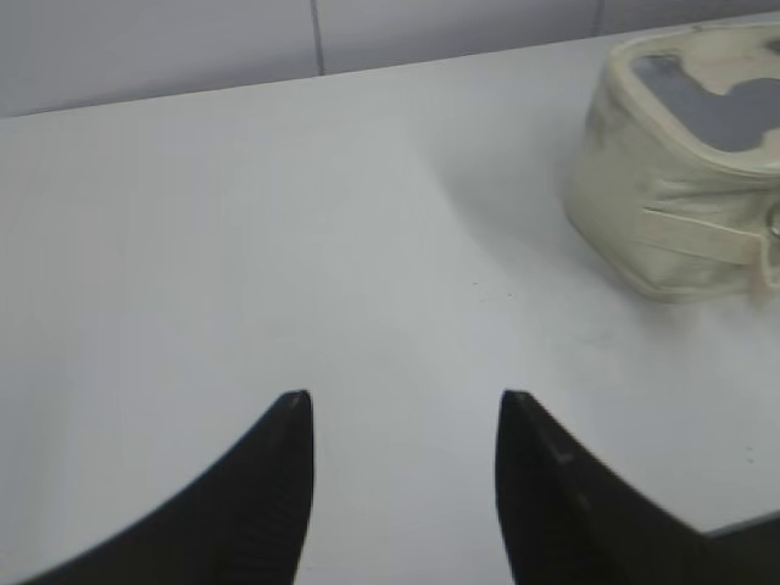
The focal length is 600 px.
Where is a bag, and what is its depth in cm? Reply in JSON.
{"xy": [675, 189], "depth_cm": 37.4}
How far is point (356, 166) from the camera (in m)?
0.575
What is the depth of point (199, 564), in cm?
6.4
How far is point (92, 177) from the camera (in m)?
0.565
